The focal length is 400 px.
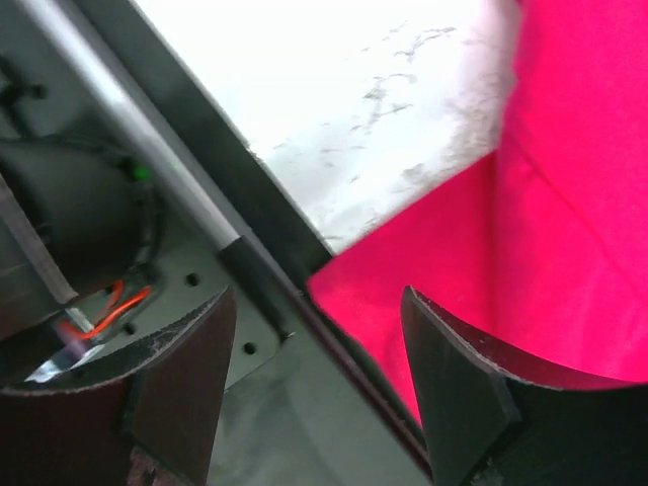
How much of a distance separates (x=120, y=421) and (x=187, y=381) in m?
0.031

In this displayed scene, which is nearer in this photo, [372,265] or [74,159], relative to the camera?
[74,159]

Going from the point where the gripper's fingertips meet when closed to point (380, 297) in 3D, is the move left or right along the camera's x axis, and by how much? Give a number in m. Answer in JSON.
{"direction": "right", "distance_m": 0.028}

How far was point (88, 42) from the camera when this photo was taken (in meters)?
0.165

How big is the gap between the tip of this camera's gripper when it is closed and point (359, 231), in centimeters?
4.2

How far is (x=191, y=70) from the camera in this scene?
0.166m

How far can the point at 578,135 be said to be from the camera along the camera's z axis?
0.156 metres

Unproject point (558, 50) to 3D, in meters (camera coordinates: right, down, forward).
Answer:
(0.091, -0.075, 0.151)

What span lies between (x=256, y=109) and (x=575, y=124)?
12.9 centimetres

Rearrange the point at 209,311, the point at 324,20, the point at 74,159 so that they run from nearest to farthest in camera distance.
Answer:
the point at 209,311 → the point at 74,159 → the point at 324,20

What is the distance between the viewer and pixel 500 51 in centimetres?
15.6

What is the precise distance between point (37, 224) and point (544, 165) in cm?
17.9

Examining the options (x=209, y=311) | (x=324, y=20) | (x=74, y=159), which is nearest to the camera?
(x=209, y=311)

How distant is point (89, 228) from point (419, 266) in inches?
5.07

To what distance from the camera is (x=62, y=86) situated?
16.2 centimetres

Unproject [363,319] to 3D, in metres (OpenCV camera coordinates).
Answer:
(0.019, 0.034, 0.178)

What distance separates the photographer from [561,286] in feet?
0.544

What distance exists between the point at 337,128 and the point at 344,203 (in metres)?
0.032

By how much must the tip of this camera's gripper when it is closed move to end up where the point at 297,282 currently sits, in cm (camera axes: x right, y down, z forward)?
(-1.0, -0.2, 3.7)

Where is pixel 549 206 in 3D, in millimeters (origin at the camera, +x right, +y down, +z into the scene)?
(93, -16, 161)

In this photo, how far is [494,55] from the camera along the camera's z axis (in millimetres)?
157

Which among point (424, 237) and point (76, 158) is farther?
point (424, 237)

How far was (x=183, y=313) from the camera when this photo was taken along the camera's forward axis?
0.178 metres

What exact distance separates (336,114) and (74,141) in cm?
10.7

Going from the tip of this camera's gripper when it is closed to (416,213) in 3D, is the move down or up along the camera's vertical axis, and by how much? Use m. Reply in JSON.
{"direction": "up", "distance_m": 0.034}

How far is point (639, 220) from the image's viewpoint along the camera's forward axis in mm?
161

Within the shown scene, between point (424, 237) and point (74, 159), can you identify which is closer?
point (74, 159)
